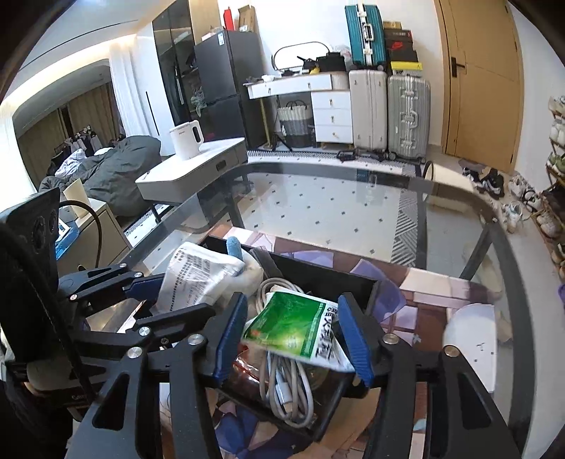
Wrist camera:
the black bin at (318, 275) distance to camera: 6.9in
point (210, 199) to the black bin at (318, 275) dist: 15.0in
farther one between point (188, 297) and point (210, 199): point (210, 199)
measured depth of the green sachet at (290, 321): 4.8in
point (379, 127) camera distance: 57.8in
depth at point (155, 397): 2.1in
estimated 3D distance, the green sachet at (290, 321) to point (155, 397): 3.4in
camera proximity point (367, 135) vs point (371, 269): point (371, 269)
